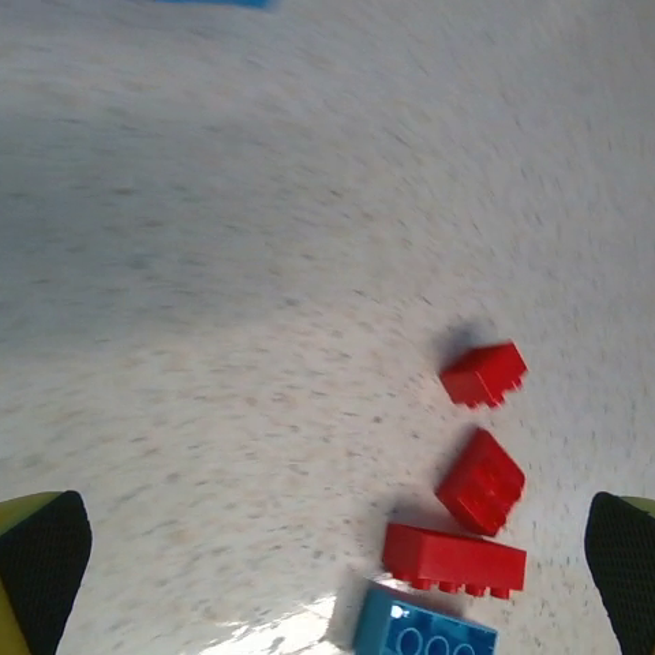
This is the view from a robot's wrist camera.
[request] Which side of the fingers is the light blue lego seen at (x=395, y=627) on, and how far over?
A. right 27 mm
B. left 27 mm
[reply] A.
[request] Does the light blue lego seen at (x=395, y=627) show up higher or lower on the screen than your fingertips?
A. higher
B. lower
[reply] B.
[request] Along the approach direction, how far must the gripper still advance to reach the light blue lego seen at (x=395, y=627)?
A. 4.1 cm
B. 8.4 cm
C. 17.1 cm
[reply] B.
